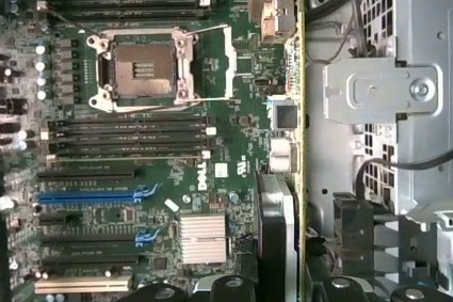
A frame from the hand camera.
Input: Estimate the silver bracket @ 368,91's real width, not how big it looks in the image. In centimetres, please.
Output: 4.8 centimetres
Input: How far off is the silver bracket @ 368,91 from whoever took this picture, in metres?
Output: 0.313 metres
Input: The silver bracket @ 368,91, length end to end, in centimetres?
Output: 8.5 centimetres
